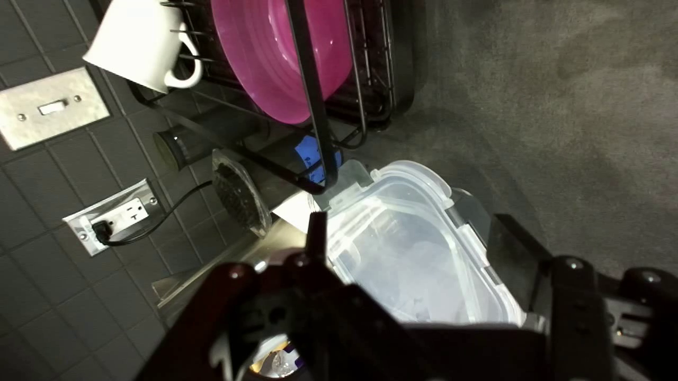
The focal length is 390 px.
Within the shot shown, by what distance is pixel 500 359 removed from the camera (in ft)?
0.28

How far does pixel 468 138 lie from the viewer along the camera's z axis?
304 millimetres

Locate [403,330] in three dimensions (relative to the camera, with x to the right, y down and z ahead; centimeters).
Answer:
(1.4, 3.0, 8.3)

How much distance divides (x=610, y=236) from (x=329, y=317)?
24.6 centimetres

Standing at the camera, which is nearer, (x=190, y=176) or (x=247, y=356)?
(x=247, y=356)

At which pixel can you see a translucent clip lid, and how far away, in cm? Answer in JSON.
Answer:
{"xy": [418, 254], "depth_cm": 31.7}

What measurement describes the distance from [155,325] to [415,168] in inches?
21.91

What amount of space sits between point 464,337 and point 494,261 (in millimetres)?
77

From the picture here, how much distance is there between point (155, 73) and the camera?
44.5 cm

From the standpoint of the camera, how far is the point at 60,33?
46.2 centimetres

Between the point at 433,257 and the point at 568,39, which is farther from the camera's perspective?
the point at 433,257

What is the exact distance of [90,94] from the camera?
496 millimetres

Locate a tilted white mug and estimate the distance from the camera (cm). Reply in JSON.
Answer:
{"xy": [139, 39], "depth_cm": 42.5}

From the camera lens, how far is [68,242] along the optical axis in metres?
0.52

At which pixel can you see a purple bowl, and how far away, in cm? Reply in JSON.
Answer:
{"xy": [286, 58], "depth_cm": 32.1}

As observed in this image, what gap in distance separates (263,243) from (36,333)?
33.3 cm

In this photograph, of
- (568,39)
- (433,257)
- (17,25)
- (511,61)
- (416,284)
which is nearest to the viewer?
(568,39)

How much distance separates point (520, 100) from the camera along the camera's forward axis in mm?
257

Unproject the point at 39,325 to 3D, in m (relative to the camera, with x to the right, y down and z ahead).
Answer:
(-0.406, 0.182, 0.527)

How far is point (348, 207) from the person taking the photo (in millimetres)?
353
